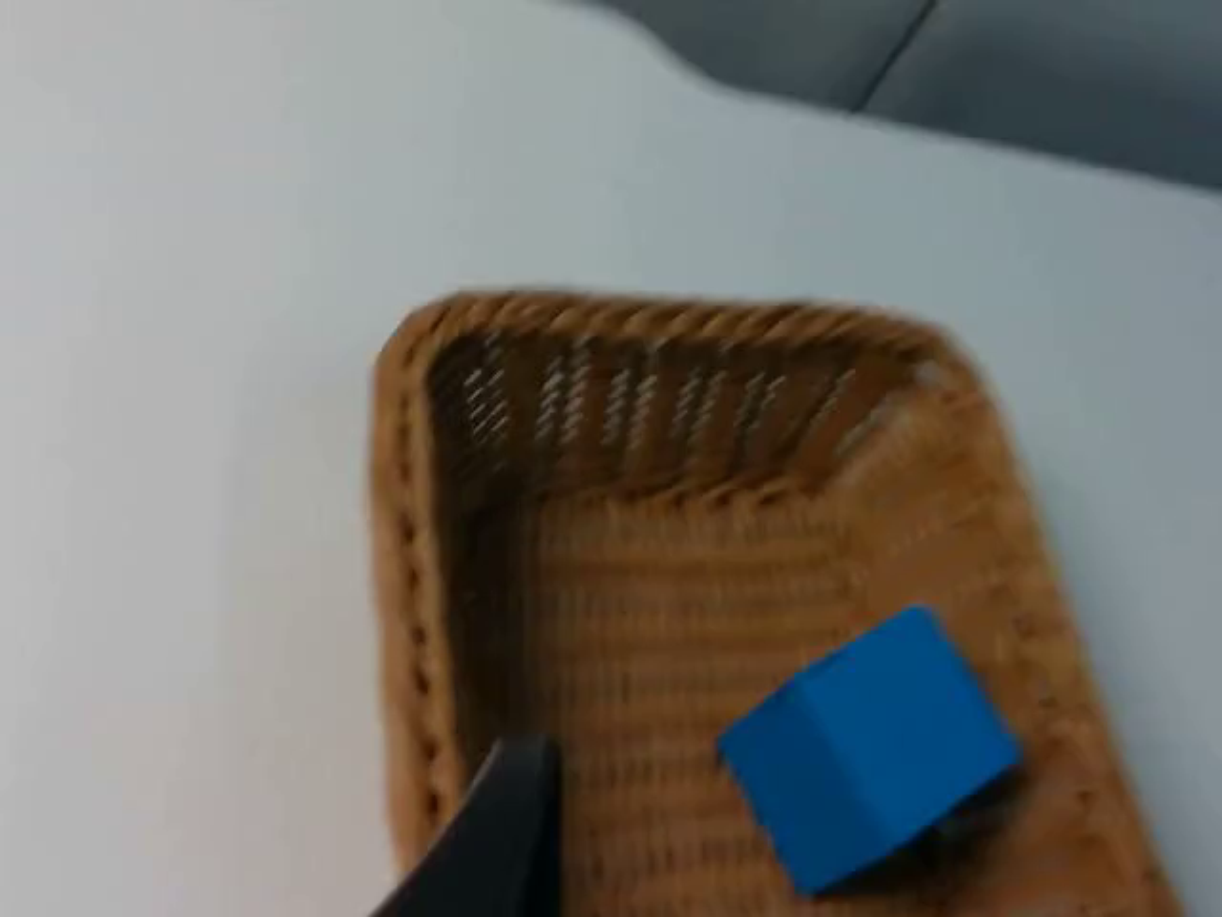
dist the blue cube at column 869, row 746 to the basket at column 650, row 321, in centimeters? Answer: 13.4 centimeters
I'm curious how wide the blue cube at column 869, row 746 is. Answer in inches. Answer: 2.0 inches
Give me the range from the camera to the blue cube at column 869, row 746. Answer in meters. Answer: 0.307 meters
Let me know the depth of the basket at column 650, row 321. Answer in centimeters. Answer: 34.4 centimeters
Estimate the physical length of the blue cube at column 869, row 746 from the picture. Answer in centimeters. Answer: 7.4 centimeters
